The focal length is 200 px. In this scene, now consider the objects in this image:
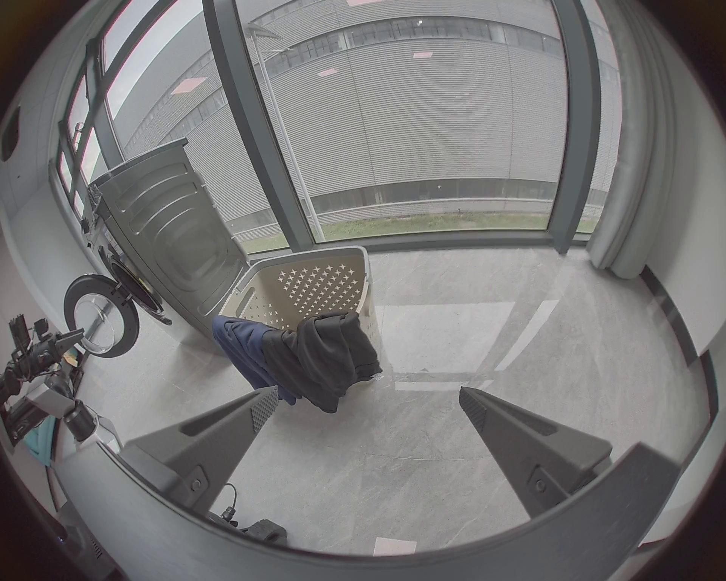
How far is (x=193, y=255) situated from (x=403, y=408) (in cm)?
87.8

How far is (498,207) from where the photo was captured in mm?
871

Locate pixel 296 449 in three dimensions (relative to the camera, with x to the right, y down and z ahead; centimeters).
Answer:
(-20.0, 48.0, 47.4)

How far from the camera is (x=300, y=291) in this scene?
2.116ft

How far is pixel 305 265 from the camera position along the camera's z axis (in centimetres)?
56.9

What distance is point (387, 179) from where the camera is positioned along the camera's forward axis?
88.8 cm

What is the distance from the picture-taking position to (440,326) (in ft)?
2.255

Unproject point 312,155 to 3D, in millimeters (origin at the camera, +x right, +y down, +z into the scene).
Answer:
(-251, -673, 840)

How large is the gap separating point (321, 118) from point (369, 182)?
0.391 m

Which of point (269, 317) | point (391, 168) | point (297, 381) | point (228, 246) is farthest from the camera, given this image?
point (391, 168)

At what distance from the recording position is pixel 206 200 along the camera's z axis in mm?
602

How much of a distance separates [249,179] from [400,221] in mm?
904

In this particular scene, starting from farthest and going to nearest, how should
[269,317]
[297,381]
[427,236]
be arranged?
1. [427,236]
2. [269,317]
3. [297,381]

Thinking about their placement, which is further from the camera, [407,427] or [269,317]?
[269,317]

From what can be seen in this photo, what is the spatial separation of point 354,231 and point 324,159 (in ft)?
1.422

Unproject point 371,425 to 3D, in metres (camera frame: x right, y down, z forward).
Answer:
(0.026, 0.389, 0.498)

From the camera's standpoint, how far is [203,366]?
75.9 cm

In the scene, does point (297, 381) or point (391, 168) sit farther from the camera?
point (391, 168)

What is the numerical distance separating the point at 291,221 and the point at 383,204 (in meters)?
0.499

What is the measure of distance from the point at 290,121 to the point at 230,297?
865 millimetres

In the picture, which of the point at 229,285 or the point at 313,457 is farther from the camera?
the point at 229,285

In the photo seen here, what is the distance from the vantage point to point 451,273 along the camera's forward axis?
870mm

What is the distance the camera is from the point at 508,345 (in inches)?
22.27
